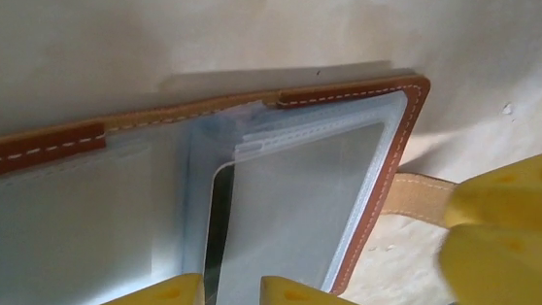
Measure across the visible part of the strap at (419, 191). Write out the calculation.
Real size ≈ 1.7 cm
Edge pixels: (414, 218), (423, 175)
Apparent size = sqrt((423 - 414)^2 + (218 - 175)^2) = 44 px
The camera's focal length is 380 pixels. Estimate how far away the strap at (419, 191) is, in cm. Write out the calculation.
Depth = focal length * real size / apparent size = 380 * 1.7 / 44 = 14.7 cm
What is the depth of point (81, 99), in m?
0.073
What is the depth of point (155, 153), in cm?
8.6
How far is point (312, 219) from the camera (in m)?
0.119
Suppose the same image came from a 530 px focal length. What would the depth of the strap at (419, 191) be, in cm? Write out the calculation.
Depth = focal length * real size / apparent size = 530 * 1.7 / 44 = 20.5 cm
